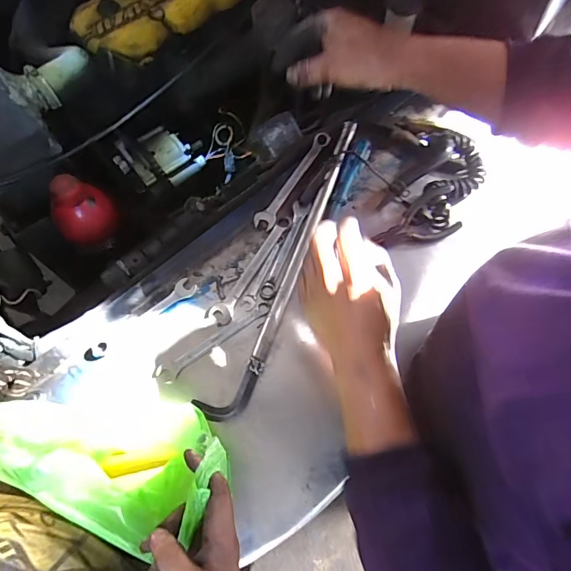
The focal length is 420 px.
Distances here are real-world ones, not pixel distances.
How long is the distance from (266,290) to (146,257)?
0.176m

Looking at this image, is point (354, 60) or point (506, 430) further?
point (354, 60)

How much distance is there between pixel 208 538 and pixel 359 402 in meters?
0.165

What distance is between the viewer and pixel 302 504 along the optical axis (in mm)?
462

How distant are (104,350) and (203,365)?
12.2 cm

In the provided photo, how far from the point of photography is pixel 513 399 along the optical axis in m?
0.234

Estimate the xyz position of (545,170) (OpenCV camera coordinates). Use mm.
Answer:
(345, -153, 553)

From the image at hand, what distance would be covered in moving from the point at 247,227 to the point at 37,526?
39.3cm

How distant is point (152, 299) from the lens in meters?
0.531

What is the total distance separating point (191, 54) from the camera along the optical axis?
80.3 cm

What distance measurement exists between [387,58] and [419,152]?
0.196m

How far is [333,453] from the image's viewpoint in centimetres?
48.1

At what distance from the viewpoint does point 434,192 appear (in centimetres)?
54.3

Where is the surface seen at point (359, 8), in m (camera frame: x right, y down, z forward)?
(0.131, -0.487, 0.733)

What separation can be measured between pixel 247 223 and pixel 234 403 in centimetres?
23.5

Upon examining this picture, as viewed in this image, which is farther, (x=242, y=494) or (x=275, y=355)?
(x=275, y=355)

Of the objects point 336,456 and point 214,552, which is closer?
point 214,552

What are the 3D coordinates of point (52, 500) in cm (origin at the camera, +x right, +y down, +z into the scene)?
(-20.9, 19.3, 37.3)

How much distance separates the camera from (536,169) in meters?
0.558

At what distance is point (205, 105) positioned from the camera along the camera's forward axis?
85.0 centimetres

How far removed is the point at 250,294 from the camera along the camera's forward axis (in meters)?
0.533

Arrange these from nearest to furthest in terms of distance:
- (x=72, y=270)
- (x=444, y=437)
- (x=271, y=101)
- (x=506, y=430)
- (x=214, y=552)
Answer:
1. (x=506, y=430)
2. (x=214, y=552)
3. (x=444, y=437)
4. (x=72, y=270)
5. (x=271, y=101)

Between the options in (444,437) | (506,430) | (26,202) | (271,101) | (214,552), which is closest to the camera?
(506,430)
